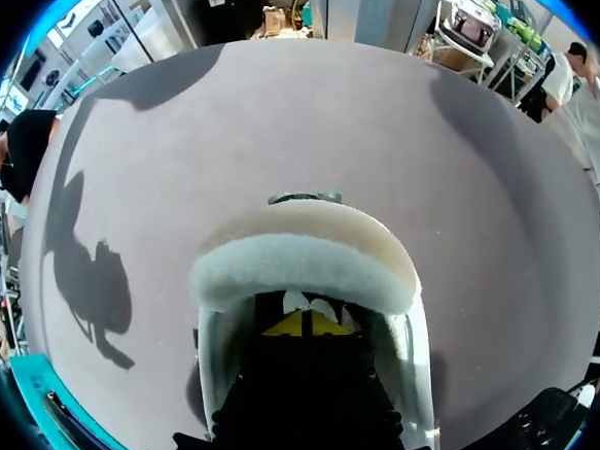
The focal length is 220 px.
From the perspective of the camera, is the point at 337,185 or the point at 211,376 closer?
the point at 211,376

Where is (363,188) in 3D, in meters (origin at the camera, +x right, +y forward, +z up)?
(0.048, 0.157, 0.027)

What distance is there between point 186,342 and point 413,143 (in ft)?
0.83

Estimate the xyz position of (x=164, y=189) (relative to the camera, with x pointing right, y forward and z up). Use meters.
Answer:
(-0.125, 0.171, 0.032)

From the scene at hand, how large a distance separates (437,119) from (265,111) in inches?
6.76

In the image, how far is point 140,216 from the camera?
0.17 m

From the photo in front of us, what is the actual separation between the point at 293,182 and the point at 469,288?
168mm

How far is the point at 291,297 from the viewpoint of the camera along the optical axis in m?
0.10

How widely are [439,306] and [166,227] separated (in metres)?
0.23

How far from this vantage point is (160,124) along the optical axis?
0.19 m

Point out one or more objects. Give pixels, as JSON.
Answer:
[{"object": "fluffy heel collar", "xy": [298, 271]}]

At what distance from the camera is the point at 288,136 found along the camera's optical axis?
17.2cm

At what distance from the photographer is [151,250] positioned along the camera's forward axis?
15.8cm

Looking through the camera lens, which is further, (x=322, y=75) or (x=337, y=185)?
(x=322, y=75)

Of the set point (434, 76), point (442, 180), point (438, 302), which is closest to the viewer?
point (438, 302)

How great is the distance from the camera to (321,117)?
0.573 ft

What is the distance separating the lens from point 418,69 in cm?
19.0

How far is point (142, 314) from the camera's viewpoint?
146mm
